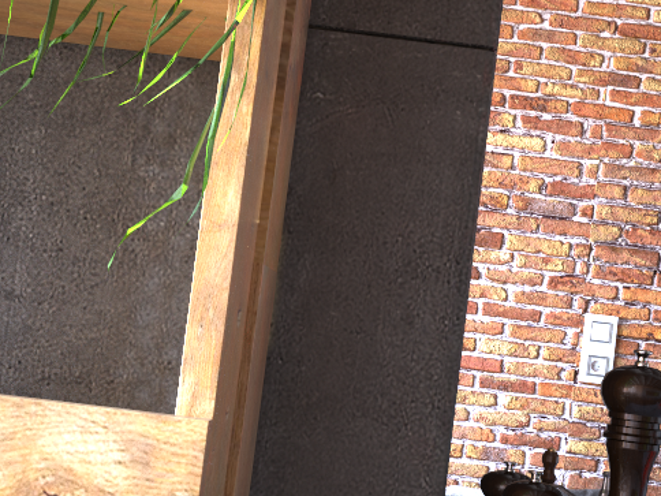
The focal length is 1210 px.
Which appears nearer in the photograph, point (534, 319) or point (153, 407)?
point (153, 407)

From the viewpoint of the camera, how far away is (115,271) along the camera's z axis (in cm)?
94

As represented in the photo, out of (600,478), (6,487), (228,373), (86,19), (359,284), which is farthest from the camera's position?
(600,478)

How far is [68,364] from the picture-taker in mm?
939

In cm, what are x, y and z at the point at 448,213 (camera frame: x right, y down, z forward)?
(9, -3, 93)

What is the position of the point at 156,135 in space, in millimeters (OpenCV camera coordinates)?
(-133, -86, 951)

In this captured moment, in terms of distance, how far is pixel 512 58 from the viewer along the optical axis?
4.59 m

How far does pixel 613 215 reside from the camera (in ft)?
14.8

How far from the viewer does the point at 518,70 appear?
4584 mm

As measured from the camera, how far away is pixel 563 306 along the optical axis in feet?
14.8

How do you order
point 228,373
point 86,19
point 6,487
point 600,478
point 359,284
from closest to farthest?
point 6,487 < point 228,373 < point 86,19 < point 359,284 < point 600,478

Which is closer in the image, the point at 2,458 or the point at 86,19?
the point at 2,458

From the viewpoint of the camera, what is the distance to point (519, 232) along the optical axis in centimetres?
453

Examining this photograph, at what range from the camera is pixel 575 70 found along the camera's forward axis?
4576 mm

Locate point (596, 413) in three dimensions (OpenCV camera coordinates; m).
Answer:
(0.99, 0.62, 4.45)

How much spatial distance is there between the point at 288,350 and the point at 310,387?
0.11ft

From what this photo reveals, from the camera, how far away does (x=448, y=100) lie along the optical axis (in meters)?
0.94

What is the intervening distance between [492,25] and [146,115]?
277mm

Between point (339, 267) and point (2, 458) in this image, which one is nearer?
point (2, 458)

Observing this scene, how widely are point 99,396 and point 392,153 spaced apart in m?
0.29

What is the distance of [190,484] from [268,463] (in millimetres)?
213

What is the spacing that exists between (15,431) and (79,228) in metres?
0.25

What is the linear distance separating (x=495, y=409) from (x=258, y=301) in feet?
12.3
